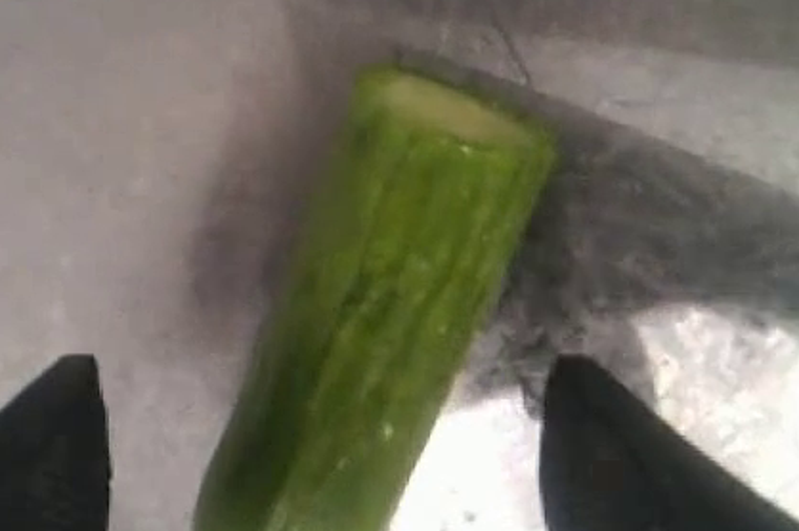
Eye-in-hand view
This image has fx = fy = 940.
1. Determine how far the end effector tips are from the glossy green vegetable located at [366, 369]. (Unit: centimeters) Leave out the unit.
1.5
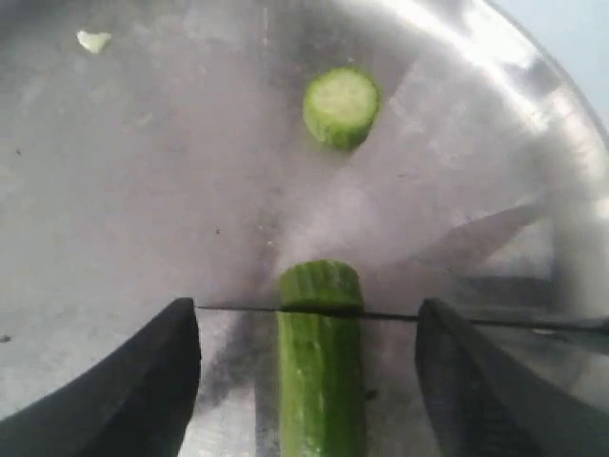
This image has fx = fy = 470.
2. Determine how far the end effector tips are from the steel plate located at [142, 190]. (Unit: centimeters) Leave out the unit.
8.0
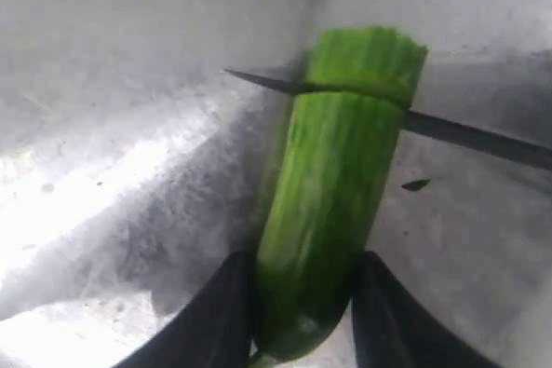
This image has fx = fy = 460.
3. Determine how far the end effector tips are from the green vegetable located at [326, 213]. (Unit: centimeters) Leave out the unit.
3.0
